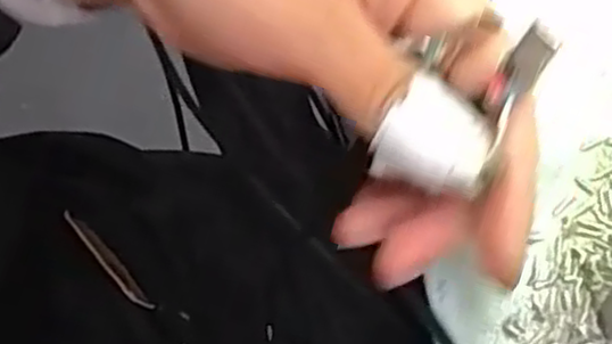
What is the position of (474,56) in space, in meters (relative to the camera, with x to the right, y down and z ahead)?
(0.039, -0.026, 0.176)

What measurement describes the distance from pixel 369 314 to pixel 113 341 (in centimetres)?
14.7

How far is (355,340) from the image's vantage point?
43.3 cm

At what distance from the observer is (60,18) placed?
25.6 cm

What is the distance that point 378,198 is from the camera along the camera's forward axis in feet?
0.672

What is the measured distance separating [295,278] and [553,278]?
239 millimetres

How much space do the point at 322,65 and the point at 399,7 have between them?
0.022 meters

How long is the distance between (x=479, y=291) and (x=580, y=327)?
0.031 m

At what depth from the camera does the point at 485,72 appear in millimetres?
176

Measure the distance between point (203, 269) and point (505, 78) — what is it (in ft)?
0.968

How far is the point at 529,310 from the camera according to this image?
0.215m

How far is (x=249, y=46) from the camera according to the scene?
0.181 metres

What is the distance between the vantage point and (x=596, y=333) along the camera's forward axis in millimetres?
208

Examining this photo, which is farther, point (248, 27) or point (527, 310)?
point (527, 310)

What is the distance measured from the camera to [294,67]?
0.180 m

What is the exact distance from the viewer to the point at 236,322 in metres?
0.433

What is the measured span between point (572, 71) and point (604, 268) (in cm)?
6.7

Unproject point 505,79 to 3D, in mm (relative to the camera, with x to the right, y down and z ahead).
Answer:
(43, -20, 167)

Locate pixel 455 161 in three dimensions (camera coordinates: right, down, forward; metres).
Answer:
(0.033, -0.002, 0.172)
